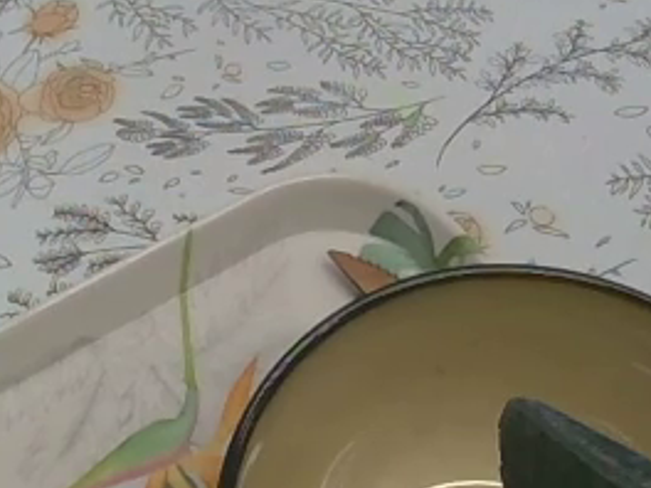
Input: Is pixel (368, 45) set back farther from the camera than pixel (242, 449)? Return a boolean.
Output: true
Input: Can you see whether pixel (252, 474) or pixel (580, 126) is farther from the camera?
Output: pixel (580, 126)
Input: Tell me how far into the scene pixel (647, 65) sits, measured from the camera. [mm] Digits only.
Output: 359
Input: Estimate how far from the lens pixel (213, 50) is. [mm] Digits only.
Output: 357
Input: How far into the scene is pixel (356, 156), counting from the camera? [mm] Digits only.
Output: 333
